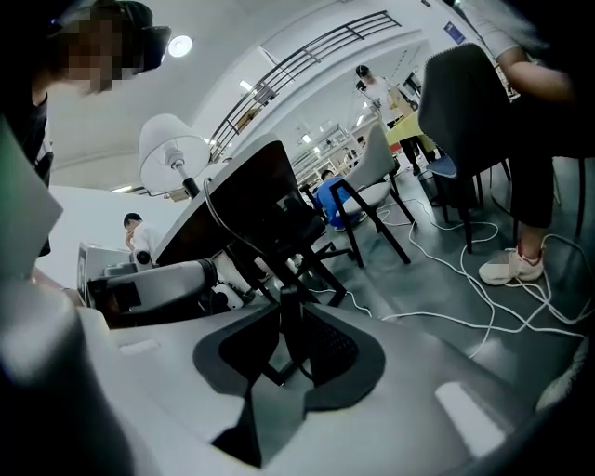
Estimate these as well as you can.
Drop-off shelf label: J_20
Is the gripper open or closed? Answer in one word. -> open
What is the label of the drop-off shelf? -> J_20
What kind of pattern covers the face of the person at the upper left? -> pixelated mosaic squares
Checking: how far is the black chair seen at (x=309, y=229) from my camera right now, in cm? Answer in JSON. -> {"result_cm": 104.3}
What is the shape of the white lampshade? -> a tapered cylinder
